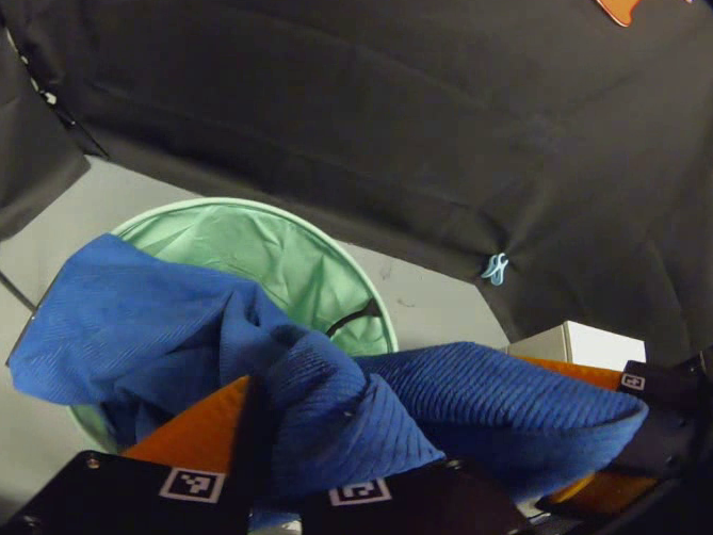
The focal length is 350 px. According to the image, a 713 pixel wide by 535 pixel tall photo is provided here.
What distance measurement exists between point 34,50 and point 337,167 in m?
0.841

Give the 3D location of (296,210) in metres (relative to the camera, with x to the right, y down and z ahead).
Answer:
(-0.171, -0.188, 0.964)

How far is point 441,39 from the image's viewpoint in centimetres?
48.8

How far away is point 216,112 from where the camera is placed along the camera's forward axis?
64.1 cm

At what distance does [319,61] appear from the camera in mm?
540

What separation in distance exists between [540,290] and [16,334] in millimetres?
1580

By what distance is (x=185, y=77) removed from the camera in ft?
1.780

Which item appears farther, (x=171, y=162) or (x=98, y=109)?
(x=171, y=162)

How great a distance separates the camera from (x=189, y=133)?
2.277ft

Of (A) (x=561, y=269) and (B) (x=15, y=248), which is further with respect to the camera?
(A) (x=561, y=269)

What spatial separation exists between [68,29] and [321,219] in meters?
0.910

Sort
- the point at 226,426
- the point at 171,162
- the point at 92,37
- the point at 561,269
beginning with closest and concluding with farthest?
the point at 226,426 < the point at 92,37 < the point at 171,162 < the point at 561,269

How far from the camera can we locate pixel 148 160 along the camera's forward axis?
0.756 m

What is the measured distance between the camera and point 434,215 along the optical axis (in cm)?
98.9

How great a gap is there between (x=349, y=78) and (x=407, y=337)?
0.849 metres

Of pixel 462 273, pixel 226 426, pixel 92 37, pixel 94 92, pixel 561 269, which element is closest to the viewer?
pixel 226 426

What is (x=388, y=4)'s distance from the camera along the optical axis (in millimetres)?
418

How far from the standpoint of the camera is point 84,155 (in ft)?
2.322

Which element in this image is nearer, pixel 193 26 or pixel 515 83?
pixel 193 26

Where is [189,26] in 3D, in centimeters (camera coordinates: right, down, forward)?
(-28.7, -51.4, 42.5)

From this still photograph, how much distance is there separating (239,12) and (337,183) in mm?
544

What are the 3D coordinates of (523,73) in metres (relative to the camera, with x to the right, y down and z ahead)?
(0.385, -0.440, 0.548)

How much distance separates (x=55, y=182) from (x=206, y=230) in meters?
0.671
